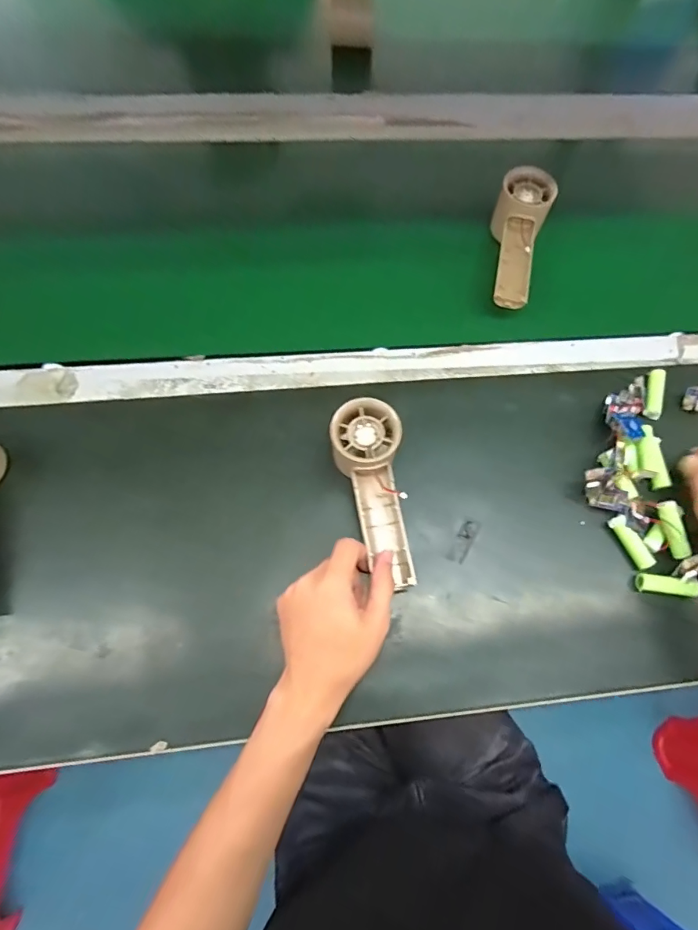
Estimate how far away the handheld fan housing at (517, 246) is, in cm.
49.1
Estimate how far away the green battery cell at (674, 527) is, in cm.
39.7
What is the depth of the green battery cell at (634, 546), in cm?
41.2
